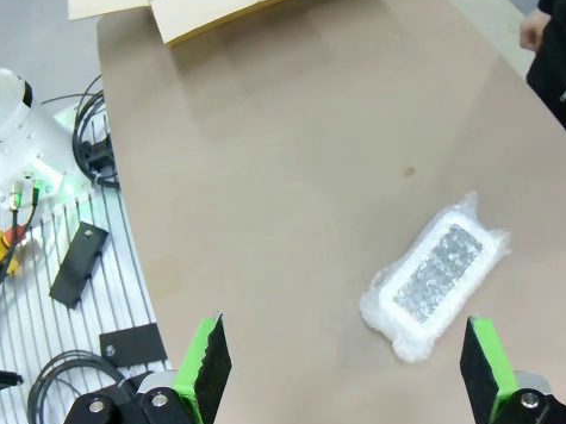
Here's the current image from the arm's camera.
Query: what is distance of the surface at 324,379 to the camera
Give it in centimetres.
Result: 43.7 cm
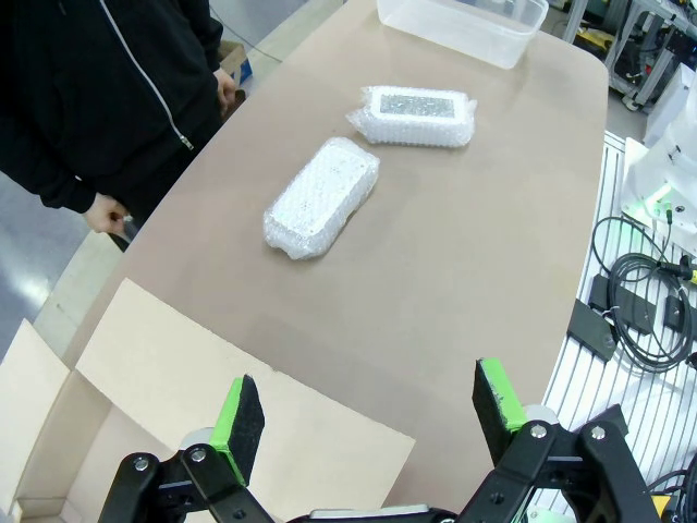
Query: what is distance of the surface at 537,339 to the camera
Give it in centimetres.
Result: 44.9 cm
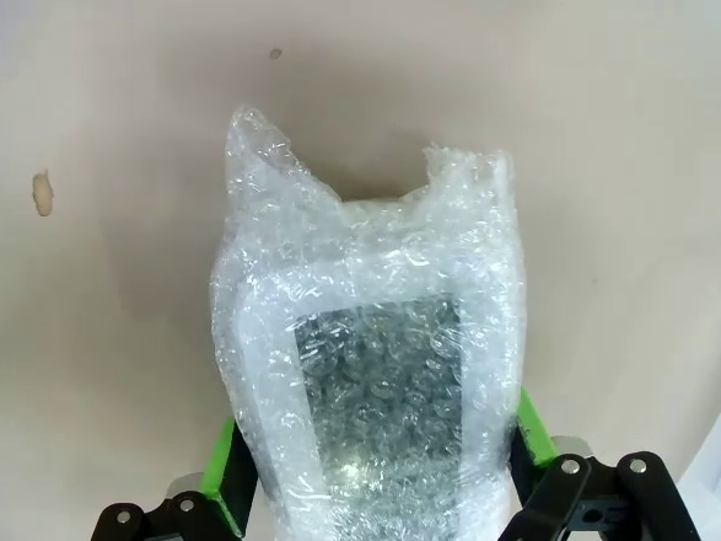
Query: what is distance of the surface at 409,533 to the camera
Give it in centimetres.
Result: 12.1 cm
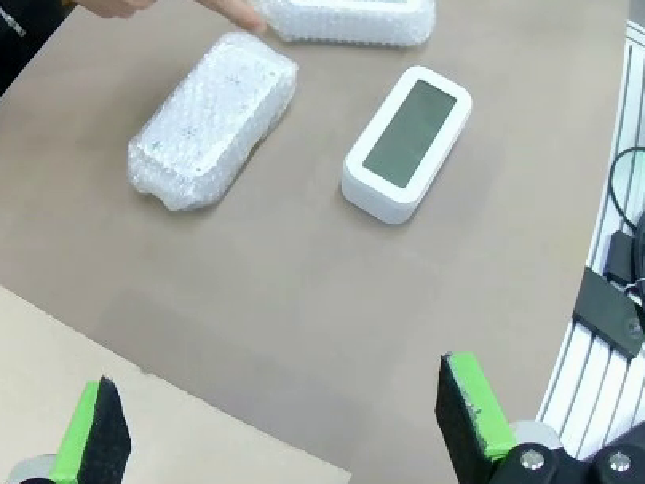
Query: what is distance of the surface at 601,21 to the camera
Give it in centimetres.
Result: 61.9 cm
